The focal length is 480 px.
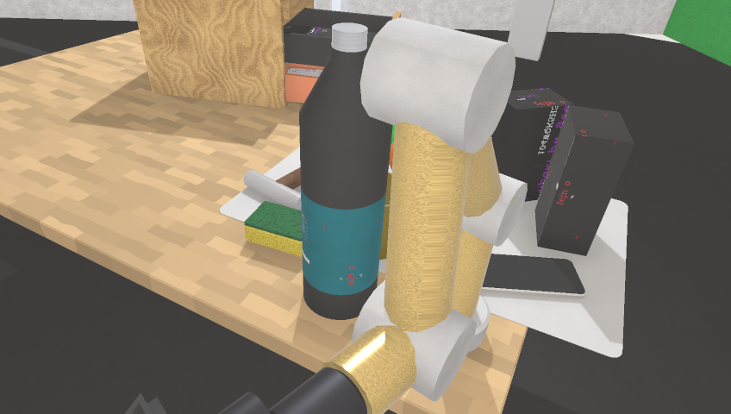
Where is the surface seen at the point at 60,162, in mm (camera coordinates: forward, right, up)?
(782, -497, 72)

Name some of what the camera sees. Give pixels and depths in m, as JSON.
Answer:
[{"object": "bottle", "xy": [341, 183], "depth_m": 0.439}, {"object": "box", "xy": [581, 178], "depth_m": 0.601}, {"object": "sponge", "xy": [276, 228], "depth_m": 0.621}, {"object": "phone", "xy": [533, 277], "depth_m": 0.609}]

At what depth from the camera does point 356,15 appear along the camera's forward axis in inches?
42.73

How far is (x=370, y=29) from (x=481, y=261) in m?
0.791

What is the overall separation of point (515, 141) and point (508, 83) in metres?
0.428

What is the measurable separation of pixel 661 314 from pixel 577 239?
3.720 feet

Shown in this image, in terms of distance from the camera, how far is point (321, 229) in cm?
47.6

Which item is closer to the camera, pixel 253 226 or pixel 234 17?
pixel 253 226

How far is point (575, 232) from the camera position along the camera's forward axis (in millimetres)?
646

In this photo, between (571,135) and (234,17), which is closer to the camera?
(571,135)

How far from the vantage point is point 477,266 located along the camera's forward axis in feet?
1.517

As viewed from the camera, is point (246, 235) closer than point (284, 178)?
Yes

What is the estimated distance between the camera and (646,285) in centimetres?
163.2

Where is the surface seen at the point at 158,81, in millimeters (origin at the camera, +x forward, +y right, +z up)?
(1012, -438, 265)

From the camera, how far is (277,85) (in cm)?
97.4

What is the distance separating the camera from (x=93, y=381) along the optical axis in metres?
1.219

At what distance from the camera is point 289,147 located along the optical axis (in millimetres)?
869

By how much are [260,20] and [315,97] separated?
0.569 meters
